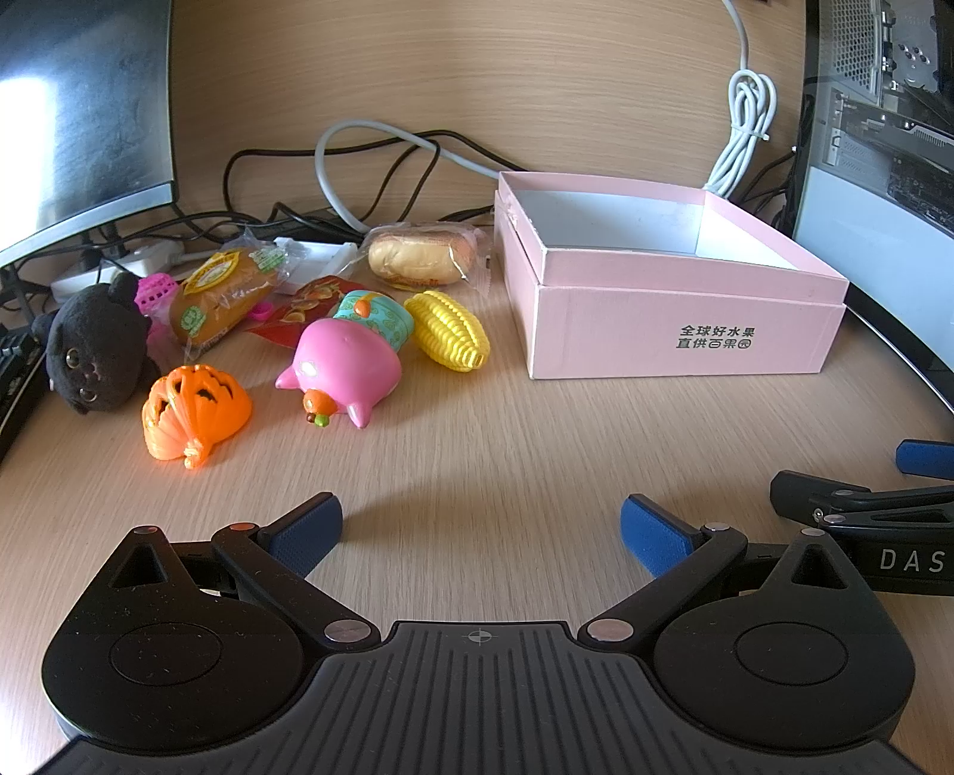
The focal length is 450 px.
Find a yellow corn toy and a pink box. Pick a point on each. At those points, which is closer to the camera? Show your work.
Yellow corn toy: at (452, 337), depth: about 20.3 cm
Pink box: at (627, 278), depth: about 18.2 cm
Compare the depths: 18.2 < 20.3
Closer: pink box
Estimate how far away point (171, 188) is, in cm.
22.2
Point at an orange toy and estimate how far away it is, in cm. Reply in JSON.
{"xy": [194, 407], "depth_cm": 16.3}
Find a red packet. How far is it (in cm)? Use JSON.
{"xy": [316, 297], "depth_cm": 25.1}
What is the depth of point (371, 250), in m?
0.277
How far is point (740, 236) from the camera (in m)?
0.291
